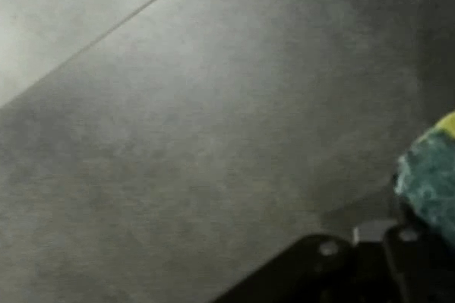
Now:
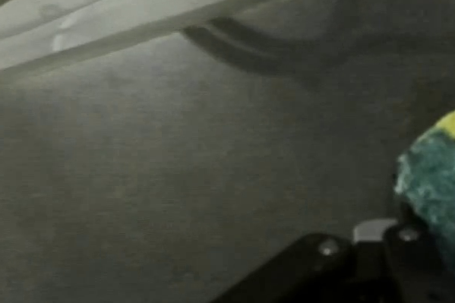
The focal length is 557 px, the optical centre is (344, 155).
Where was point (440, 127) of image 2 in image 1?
moved
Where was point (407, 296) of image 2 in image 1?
on the gripper
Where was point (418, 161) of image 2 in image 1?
moved
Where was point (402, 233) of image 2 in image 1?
on the gripper
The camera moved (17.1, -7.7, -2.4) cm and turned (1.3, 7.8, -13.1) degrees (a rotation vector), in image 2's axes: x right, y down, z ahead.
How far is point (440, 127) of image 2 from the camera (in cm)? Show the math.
Same point in image 1: it moved, so can't triangulate
Estimated depth ≈ 14.1 cm
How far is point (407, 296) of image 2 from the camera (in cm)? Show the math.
Same point in image 1: it moves with the camera, so can't triangulate
Estimated depth ≈ 9.9 cm
